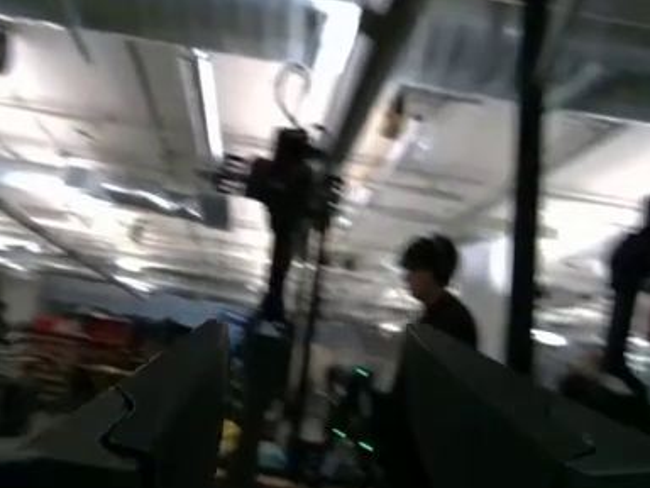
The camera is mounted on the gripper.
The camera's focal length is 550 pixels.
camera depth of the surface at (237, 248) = 18.6ft.
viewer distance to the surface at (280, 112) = 12.8ft.
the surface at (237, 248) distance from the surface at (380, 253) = 4.9ft.
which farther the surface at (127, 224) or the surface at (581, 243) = The surface at (127, 224).
